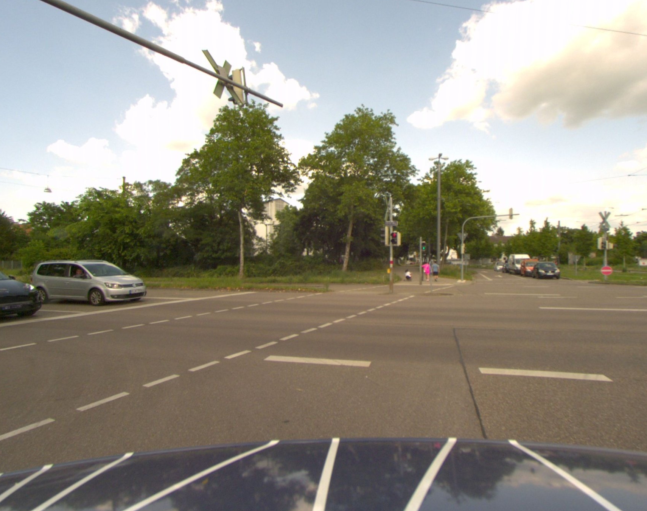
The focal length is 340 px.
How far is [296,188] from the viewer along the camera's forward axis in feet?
99.7

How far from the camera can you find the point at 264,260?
36602 millimetres

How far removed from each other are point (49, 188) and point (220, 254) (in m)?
16.5

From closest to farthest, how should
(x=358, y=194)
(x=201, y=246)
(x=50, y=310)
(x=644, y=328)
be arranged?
(x=644, y=328) < (x=50, y=310) < (x=358, y=194) < (x=201, y=246)

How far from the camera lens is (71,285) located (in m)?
12.6

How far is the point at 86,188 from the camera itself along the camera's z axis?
107 feet

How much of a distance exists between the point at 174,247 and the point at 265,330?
31199 mm

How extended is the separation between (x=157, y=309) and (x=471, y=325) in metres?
10.1

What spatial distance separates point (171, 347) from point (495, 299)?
11961 mm

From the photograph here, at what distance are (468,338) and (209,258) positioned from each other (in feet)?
96.5

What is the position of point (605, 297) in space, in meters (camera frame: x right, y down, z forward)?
(12.13, 1.77, 14.24)

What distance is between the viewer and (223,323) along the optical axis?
30.1 feet

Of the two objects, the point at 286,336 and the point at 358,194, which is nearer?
the point at 286,336

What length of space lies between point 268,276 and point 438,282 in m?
15.3

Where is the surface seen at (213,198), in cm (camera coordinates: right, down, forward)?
(-1038, -538, 3337)

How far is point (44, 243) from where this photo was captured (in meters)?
47.6

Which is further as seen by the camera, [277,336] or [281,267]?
[281,267]

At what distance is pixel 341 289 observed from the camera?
20.2 meters

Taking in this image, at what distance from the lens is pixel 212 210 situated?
32053 millimetres

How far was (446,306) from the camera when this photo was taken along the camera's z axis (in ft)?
38.1

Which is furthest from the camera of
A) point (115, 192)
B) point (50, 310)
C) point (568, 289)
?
point (115, 192)

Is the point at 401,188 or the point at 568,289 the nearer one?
the point at 568,289

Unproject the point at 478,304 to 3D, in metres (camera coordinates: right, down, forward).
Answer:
(5.66, 1.77, 12.20)
